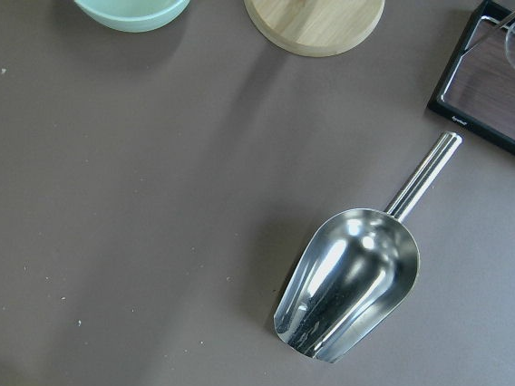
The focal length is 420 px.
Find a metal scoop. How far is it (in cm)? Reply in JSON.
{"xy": [356, 271], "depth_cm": 38.8}
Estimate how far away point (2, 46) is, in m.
0.416
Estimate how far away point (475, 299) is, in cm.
40.9
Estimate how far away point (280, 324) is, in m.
0.385
